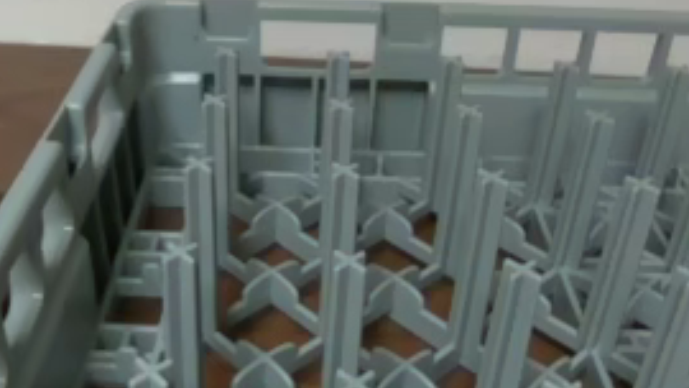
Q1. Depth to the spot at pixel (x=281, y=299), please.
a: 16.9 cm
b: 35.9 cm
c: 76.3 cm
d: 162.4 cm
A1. b

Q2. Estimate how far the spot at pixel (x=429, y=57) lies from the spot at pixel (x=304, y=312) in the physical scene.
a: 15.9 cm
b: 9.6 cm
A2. a

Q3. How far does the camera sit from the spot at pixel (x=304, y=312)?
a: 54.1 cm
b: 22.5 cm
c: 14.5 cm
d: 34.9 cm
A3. d

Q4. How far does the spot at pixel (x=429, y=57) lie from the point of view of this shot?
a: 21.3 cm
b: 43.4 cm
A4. b

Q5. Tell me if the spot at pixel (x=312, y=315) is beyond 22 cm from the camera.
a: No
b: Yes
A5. b

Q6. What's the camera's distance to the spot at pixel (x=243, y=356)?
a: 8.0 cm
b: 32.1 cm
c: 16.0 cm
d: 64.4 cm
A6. b

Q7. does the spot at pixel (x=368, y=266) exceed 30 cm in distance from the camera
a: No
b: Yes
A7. b

